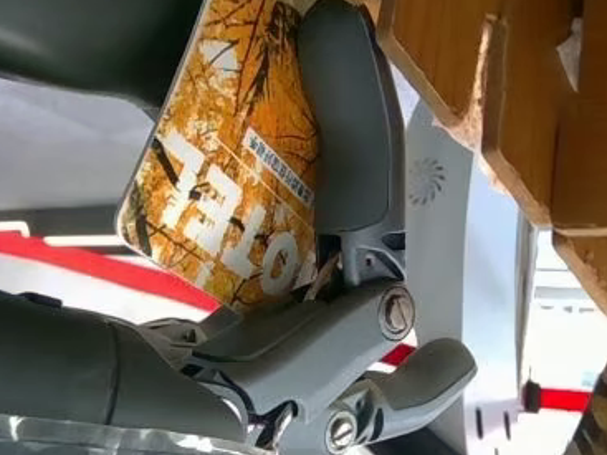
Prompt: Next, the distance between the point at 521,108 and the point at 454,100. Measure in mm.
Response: 16 millimetres

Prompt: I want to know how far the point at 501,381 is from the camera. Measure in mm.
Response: 1240 millimetres

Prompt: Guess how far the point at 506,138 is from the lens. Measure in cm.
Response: 11.9 centimetres

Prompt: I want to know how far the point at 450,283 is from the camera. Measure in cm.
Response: 118.3 centimetres

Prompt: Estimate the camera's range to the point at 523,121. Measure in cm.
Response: 12.2 centimetres

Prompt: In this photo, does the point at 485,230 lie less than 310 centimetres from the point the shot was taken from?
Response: Yes

